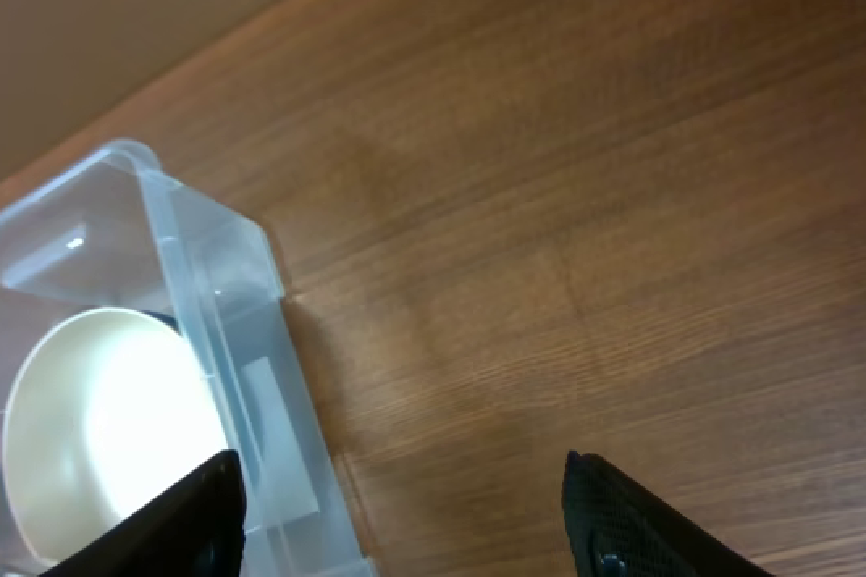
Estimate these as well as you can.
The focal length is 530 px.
Input: left or right of the gripper, the container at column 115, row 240?
Output: The container? left.
Input: What's the straight-line gap from fingertip to the white bowl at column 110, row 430? Answer in cm. Roughly is fine.
Output: 41cm from the fingertips.
Input: What is the depth value of the container? Answer in cm. Roughly is fine.
Output: Approximately 38cm.
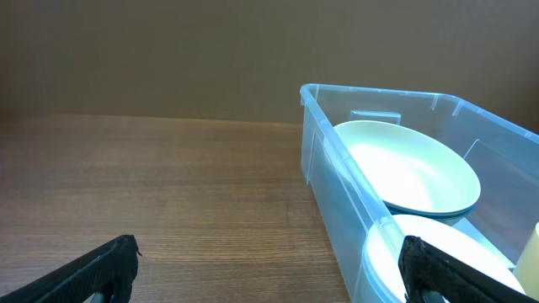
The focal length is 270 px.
Input: left or right of the gripper, the container at column 494, row 144?
Output: The container at column 494, row 144? right.
Input: What is the depth value of the container at column 494, row 144? Answer in cm. Roughly is fine.
Output: Approximately 38cm.
